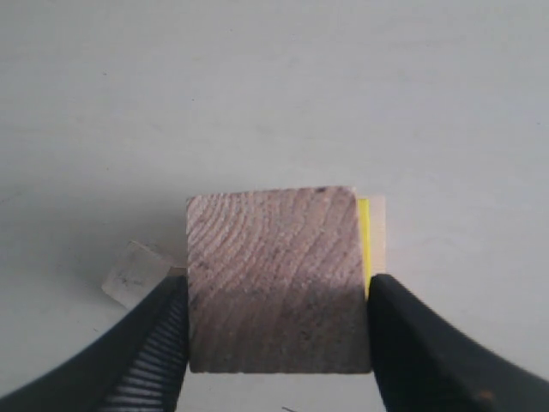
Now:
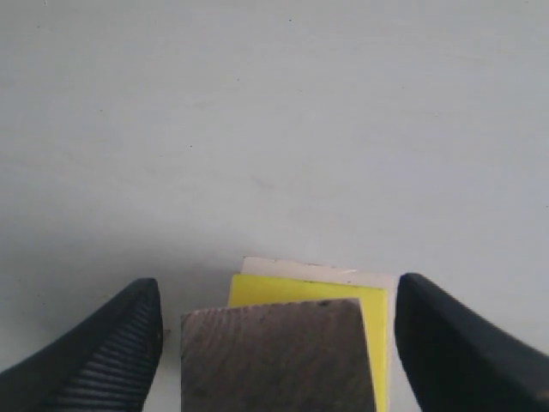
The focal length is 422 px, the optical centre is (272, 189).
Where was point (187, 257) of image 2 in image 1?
hidden
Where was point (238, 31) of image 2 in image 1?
out of view
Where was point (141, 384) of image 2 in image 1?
on the gripper
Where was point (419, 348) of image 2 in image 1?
on the gripper
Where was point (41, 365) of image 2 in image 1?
on the gripper
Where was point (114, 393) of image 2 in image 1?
on the gripper
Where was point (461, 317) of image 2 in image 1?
on the gripper
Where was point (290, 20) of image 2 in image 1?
out of view
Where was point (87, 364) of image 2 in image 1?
on the gripper
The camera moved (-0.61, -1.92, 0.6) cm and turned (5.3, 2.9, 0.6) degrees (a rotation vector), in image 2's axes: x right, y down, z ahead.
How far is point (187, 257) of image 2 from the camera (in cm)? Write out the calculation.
Same point in image 1: hidden, so can't triangulate
Depth by eye ≈ 31.7 cm
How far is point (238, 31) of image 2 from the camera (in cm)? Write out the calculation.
Same point in image 1: out of view, so can't triangulate
Depth by eye ≈ 37.2 cm
